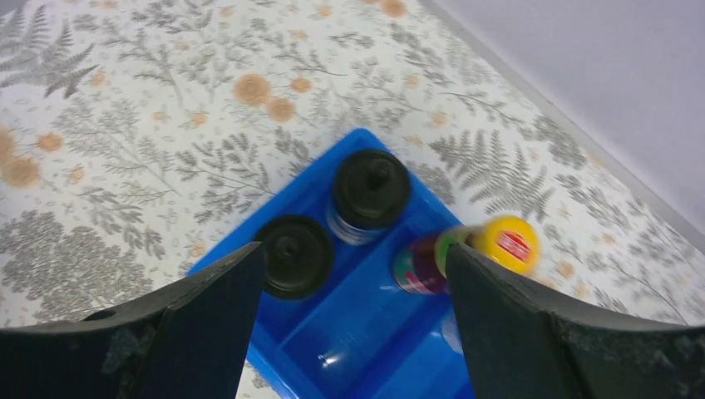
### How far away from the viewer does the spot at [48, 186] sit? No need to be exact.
Approximately 35 cm.

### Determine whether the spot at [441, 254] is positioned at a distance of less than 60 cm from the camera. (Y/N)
Y.

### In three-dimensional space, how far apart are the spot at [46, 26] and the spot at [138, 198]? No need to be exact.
Approximately 23 cm.

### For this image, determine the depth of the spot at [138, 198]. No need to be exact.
Approximately 36 cm.

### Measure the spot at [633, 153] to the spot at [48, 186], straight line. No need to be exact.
Approximately 66 cm.

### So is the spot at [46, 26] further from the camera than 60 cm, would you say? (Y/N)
N.

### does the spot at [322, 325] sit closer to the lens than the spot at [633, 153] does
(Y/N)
Y.

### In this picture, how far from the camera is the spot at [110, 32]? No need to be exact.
Approximately 40 cm.

